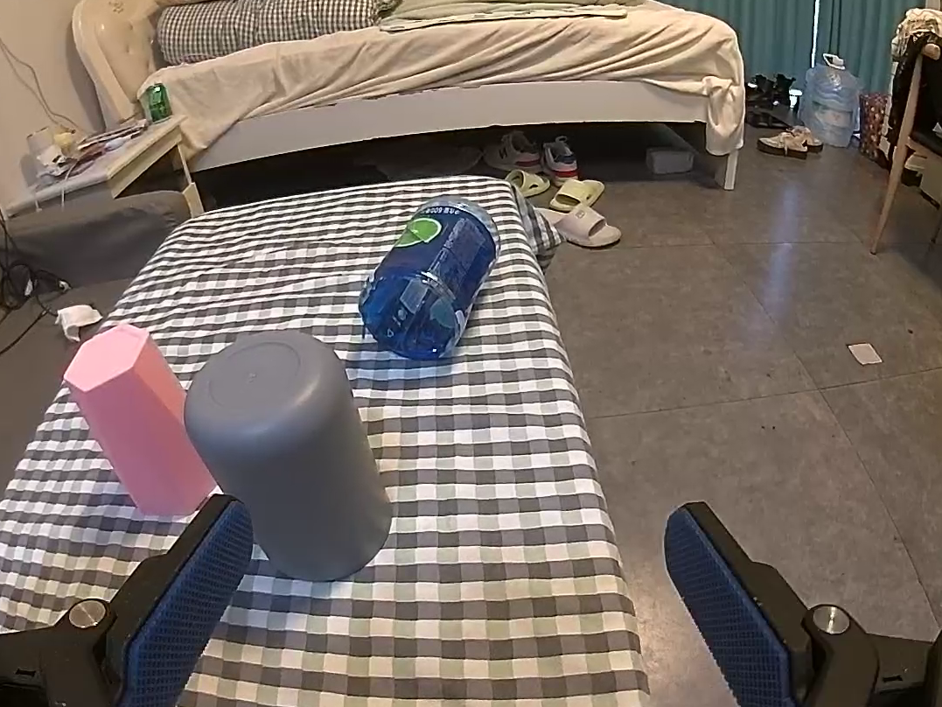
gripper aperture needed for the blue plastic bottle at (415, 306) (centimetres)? 6.1
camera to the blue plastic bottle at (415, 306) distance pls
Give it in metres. 0.332
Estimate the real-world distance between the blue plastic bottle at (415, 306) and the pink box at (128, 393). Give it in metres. 0.177
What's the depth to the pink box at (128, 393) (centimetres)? 22.8
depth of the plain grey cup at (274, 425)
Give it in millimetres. 186
